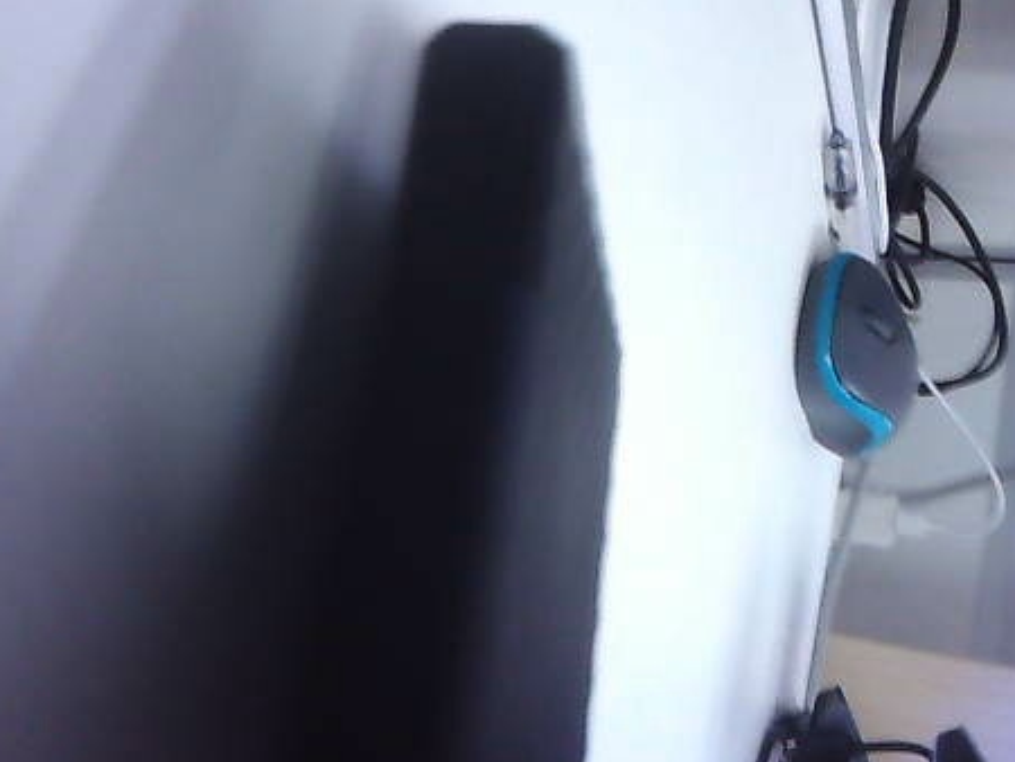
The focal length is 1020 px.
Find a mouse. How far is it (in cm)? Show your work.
Pixel: (855, 357)
Opposite edges: (837, 256), (869, 449)
Size in the image = sqrt((869 - 837)^2 + (449 - 256)^2) = 196 px
Physical size ≈ 8.0 cm
Distance = focal length * physical size / size in the image = 1020 * 8.0 / 196 = 41.6 cm
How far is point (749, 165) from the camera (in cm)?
29.7
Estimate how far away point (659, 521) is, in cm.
24.1
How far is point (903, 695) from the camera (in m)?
0.649
